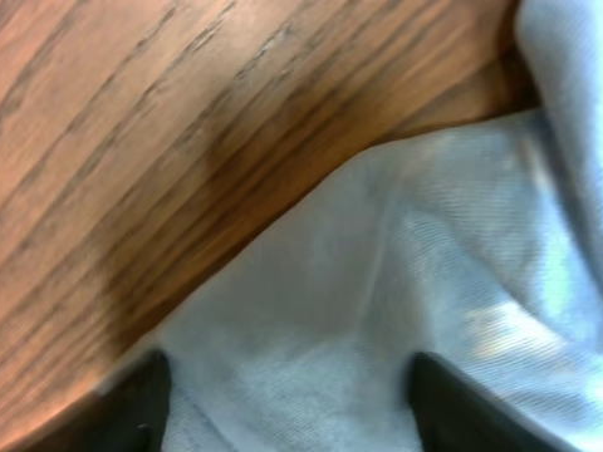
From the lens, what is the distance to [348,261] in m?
0.084

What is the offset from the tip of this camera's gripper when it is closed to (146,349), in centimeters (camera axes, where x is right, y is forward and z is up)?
(-3.4, 0.1, 0.5)

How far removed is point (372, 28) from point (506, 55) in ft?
0.088

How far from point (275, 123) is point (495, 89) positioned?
44 mm

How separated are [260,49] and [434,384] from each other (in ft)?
0.244

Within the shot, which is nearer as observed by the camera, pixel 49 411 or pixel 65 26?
pixel 65 26

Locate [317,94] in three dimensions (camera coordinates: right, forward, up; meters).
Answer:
(0.003, 0.081, 0.026)

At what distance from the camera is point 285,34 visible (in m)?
0.078

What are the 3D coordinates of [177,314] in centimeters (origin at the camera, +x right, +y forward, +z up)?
(-2.8, 9.3, -2.0)

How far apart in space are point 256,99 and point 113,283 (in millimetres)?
53

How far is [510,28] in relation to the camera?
78mm

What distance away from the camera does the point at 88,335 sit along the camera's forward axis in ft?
0.315

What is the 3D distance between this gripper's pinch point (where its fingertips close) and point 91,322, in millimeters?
49

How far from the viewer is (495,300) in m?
0.085

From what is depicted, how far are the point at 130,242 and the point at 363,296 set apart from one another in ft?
0.172

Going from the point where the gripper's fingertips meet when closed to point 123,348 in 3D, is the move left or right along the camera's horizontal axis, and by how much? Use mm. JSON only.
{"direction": "left", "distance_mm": 40}

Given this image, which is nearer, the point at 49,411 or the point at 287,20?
the point at 287,20

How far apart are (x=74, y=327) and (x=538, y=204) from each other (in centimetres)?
10.5

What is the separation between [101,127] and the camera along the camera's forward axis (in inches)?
3.26

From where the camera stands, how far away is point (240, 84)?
0.081 metres

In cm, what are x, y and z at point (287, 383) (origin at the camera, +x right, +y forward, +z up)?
(-0.3, 9.0, -3.5)

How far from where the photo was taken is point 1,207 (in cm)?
8.7

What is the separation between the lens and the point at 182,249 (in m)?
0.090
